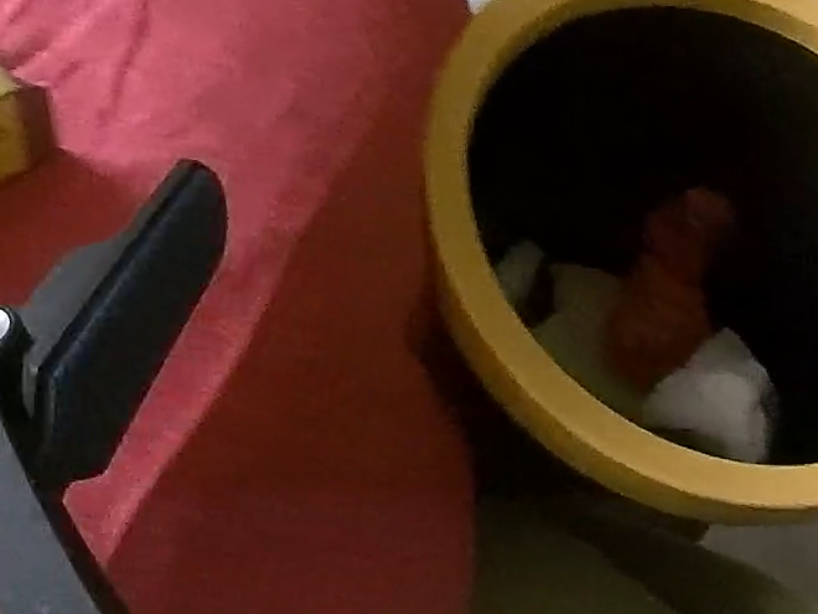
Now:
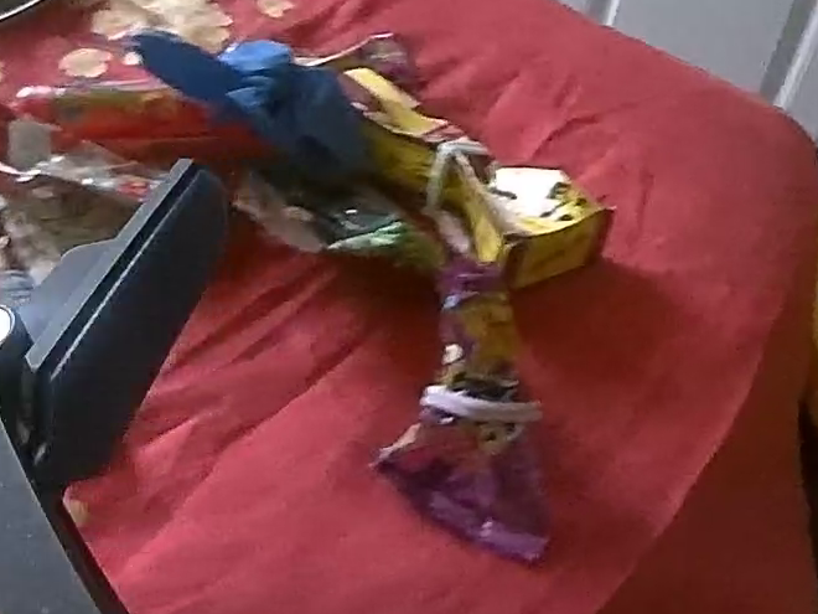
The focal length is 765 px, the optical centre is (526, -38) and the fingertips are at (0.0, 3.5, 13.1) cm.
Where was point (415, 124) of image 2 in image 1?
out of view
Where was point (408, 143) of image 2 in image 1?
out of view
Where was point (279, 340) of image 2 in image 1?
out of view
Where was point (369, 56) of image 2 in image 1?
out of view
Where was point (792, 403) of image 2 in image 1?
[401, 327]
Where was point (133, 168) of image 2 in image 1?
out of view
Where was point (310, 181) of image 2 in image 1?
out of view
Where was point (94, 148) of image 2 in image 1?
out of view
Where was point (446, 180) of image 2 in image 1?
out of view
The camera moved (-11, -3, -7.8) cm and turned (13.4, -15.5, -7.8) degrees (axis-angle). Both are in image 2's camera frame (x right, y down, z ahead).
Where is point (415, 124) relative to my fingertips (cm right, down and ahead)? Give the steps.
Same point in image 1: out of view, so can't triangulate
Estimated depth ≈ 27.6 cm
Right of the camera ≈ -4.1 cm
Down from the camera ≈ 6.0 cm
Offset = (right, down, depth) - fingertips = (-4.1, 6.0, 27.6) - (0.0, 3.5, 13.1) = (-4.1, 2.5, 14.5) cm
Between the fingers? no
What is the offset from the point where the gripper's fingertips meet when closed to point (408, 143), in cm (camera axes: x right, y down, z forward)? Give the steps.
Same point in image 1: out of view, so can't triangulate
Estimated depth ≈ 26.1 cm
Right of the camera ≈ -4.1 cm
Down from the camera ≈ 6.4 cm
Offset = (right, down, depth) - fingertips = (-4.1, 6.4, 26.1) - (0.0, 3.5, 13.1) = (-4.1, 2.9, 13.0) cm
Between the fingers? no
